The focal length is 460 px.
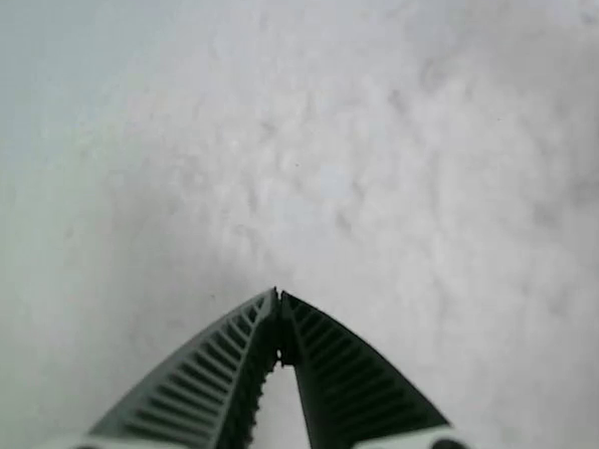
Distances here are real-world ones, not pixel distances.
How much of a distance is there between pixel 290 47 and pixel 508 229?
10.4 centimetres

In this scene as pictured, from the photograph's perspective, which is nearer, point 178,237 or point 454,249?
point 454,249

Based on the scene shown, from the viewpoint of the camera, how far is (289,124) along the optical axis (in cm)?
17.1

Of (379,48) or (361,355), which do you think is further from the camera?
(379,48)

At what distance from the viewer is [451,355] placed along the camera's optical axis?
14.1 centimetres

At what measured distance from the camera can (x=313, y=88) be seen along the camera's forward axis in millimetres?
172

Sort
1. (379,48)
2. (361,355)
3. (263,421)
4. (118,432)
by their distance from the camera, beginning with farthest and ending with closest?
(379,48) > (263,421) > (361,355) > (118,432)

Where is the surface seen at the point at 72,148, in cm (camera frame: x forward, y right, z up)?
(19.0, -9.4, 3.2)

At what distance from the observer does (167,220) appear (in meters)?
0.172

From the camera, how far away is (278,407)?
147mm

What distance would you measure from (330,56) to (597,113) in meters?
0.092

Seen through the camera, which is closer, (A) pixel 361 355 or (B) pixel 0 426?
(A) pixel 361 355

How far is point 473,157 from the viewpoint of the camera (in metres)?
0.153

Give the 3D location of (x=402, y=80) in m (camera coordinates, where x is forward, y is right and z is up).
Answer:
(0.164, 0.037, 0.052)

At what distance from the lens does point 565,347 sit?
13.6 centimetres

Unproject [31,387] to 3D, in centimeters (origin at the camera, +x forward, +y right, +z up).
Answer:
(16.7, -9.7, -5.9)

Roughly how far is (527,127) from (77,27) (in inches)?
7.53

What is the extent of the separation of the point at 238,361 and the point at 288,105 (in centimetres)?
10.4

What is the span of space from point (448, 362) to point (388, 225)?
4.6 centimetres

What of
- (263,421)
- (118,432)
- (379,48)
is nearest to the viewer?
(118,432)

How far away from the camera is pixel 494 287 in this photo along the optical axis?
143 mm

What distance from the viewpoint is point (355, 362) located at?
9.8 centimetres

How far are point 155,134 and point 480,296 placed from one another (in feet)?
0.440
